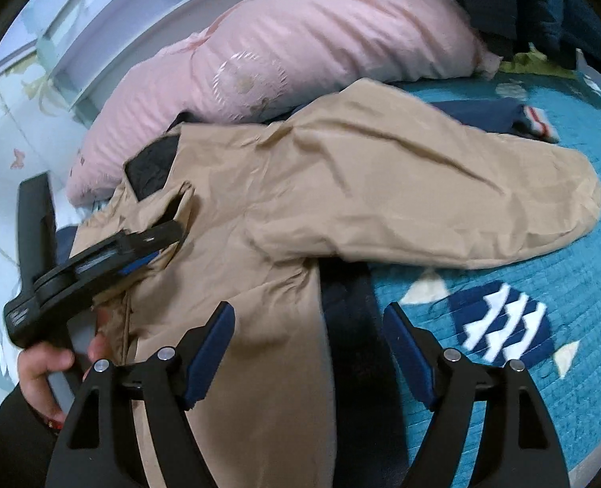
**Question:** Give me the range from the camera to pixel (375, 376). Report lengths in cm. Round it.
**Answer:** Approx. 13 cm.

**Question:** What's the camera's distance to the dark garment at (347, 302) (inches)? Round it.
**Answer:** Approx. 7 in.

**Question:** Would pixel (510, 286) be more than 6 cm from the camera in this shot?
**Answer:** Yep.

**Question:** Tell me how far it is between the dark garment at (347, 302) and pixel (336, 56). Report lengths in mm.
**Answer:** Approx. 316 mm.

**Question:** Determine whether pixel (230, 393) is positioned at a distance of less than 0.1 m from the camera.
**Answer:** Nope.

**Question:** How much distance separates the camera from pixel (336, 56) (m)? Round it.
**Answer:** Approx. 0.26 m.

